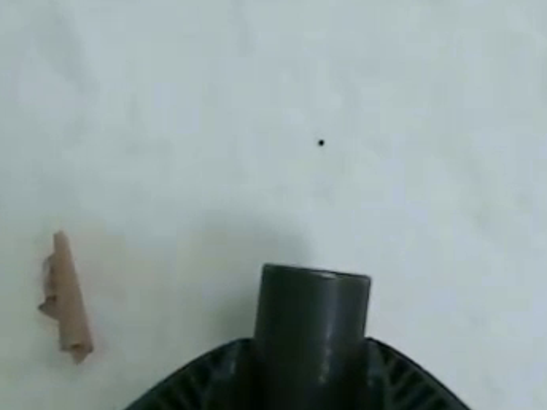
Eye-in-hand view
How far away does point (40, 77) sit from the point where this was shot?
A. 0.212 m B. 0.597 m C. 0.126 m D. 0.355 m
C. 0.126 m
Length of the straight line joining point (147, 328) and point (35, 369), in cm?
2.1 cm
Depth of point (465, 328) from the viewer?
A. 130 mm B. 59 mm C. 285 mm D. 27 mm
A. 130 mm
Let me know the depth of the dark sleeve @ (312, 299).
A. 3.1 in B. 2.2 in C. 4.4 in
C. 4.4 in
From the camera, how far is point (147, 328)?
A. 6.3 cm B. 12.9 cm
B. 12.9 cm
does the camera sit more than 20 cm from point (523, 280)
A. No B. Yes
A. No
